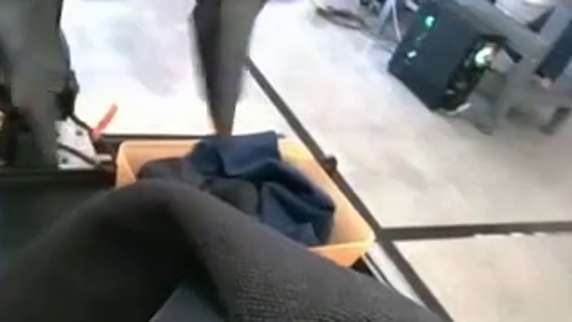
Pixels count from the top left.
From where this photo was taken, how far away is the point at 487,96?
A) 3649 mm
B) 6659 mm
A)
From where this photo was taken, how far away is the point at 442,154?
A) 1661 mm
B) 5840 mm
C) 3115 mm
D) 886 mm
C)
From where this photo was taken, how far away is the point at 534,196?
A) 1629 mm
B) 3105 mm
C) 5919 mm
B)
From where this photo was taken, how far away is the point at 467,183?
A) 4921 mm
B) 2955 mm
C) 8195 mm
B)
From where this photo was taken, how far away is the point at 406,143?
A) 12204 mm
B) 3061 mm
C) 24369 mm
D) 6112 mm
B)
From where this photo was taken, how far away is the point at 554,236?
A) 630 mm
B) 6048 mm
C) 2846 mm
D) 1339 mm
C)
